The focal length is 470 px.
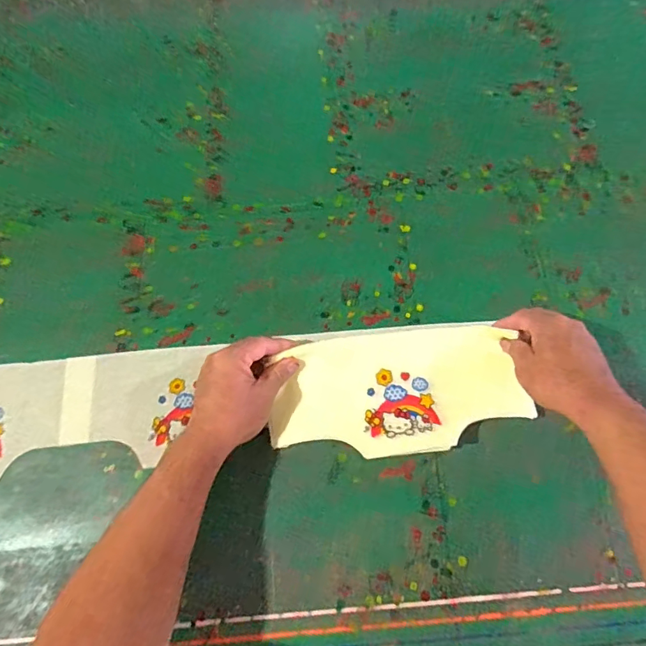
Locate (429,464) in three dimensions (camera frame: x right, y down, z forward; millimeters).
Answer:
(117, 156, 522)

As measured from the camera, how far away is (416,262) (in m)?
0.617

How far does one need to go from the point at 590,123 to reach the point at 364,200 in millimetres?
358

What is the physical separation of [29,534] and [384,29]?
0.859 m

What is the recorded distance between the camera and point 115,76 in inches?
28.60

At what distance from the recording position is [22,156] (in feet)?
2.219

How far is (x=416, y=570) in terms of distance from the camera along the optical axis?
1.603 feet

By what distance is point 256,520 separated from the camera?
504 mm

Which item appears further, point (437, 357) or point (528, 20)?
point (528, 20)

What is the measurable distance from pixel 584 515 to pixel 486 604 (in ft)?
0.459

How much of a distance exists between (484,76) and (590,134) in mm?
182

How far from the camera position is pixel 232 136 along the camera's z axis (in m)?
0.698

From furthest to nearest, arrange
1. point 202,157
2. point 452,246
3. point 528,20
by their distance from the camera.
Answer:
point 528,20
point 202,157
point 452,246

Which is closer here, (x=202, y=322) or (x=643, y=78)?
(x=202, y=322)

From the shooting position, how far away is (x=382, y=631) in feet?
1.542

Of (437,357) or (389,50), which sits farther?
(389,50)

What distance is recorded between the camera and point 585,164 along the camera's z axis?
2.194 feet

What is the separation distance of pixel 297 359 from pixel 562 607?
36.9cm

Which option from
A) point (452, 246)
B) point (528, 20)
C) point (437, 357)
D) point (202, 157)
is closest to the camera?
point (437, 357)

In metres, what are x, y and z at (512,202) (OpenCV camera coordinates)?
(0.257, -0.163, 0.643)

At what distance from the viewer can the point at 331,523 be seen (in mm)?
507

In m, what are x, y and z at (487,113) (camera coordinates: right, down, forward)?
(0.245, -0.312, 0.707)

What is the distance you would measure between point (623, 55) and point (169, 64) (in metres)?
0.704
